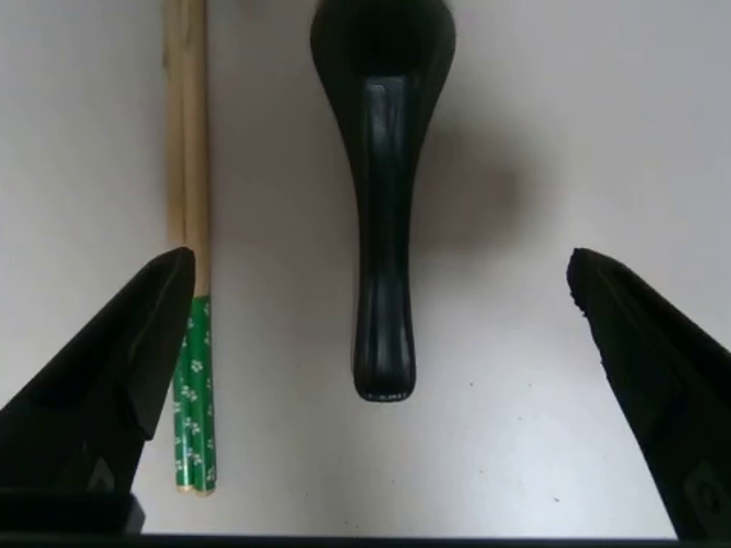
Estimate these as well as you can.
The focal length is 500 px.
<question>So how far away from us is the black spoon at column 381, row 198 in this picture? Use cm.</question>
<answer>14.4 centimeters</answer>
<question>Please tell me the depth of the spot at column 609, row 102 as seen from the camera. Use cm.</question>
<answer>16.5 centimeters</answer>
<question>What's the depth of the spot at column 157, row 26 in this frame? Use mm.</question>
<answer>160 millimeters</answer>
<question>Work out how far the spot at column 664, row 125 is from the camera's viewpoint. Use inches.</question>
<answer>6.6 inches</answer>
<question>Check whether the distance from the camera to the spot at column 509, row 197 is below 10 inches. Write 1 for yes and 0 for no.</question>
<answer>1</answer>
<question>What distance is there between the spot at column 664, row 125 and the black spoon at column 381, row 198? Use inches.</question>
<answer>4.0 inches</answer>
